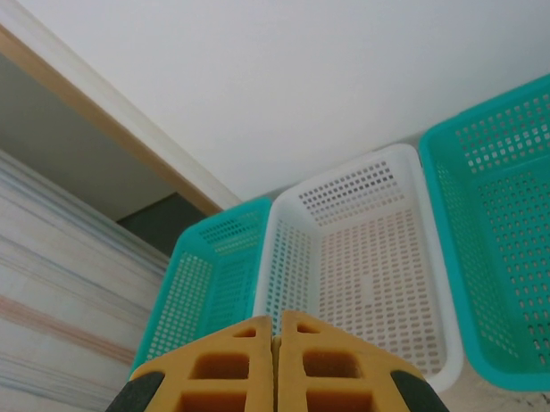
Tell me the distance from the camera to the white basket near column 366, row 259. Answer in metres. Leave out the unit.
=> 0.564
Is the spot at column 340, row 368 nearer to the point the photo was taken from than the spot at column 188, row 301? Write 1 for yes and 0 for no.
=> 1
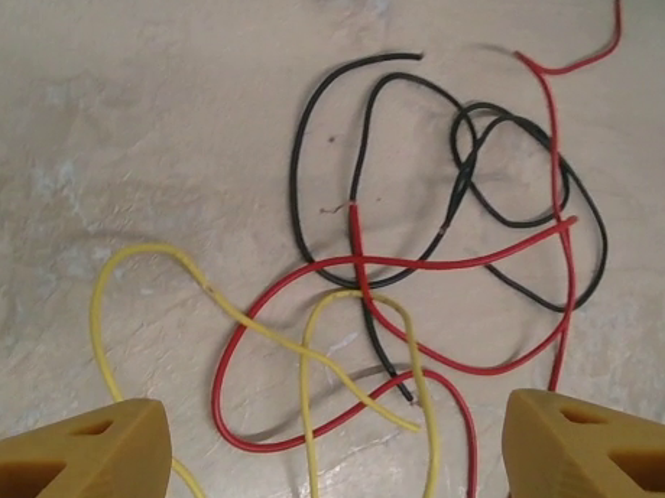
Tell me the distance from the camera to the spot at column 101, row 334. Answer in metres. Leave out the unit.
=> 0.200
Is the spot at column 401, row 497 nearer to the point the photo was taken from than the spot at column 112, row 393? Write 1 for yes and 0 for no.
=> 0
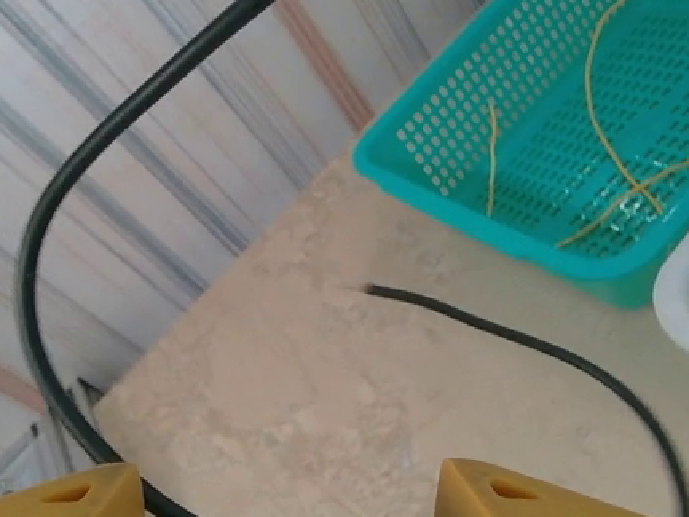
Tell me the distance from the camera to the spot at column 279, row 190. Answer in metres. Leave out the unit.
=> 0.785
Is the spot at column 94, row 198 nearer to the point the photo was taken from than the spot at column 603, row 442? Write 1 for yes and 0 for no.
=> 0
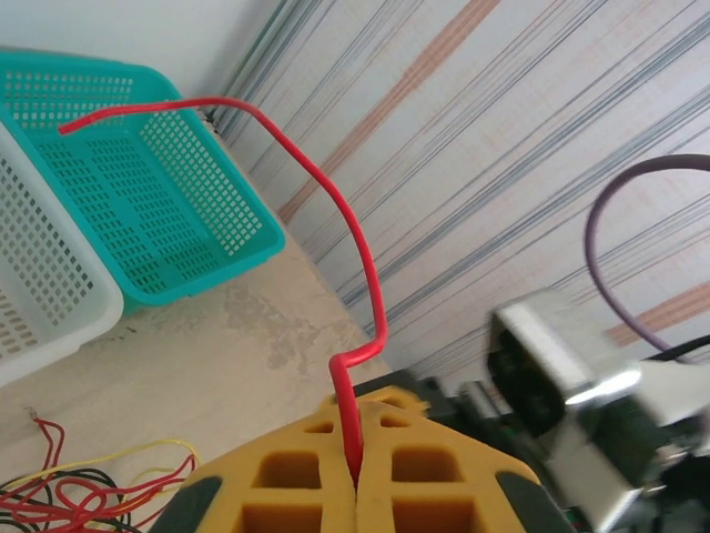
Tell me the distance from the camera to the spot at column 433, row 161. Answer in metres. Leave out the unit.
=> 0.731
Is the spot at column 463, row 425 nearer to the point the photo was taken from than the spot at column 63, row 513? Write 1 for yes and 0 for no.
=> 1
